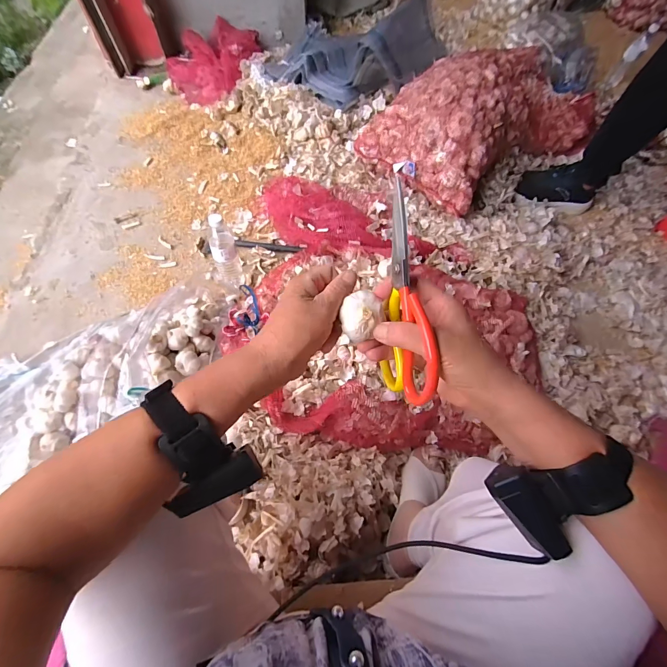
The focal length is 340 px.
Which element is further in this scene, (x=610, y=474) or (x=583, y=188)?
(x=583, y=188)

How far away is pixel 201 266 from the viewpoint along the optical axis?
3.207ft

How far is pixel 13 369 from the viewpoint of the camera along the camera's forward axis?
76.2cm

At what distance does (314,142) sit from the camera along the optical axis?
3.787 feet

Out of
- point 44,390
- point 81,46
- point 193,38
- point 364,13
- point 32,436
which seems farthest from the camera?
point 81,46

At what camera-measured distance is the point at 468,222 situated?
3.234ft

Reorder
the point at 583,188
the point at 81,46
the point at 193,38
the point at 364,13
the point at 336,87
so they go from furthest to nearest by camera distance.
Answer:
1. the point at 81,46
2. the point at 364,13
3. the point at 193,38
4. the point at 336,87
5. the point at 583,188

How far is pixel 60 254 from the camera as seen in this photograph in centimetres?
96.7

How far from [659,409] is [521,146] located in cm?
84.6

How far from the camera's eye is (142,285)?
93.1 centimetres

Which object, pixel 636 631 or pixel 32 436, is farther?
pixel 32 436

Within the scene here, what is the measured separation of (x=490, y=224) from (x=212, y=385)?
98.1cm

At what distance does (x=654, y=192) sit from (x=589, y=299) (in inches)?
20.95

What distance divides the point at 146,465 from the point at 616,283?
1.284 metres

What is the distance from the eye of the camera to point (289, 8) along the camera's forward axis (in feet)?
4.416

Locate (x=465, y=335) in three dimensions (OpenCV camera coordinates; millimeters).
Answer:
(112, 2, 284)

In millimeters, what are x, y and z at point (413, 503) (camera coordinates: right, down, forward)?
(149, 318, 625)

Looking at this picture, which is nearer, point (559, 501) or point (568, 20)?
point (559, 501)

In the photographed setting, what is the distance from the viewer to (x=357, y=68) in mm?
1107

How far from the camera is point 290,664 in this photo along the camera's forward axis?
214 millimetres

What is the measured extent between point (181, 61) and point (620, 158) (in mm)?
1573

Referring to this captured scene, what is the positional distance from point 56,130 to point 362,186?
1301 millimetres

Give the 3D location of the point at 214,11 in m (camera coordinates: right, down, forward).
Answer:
(-0.485, -1.315, 1.369)
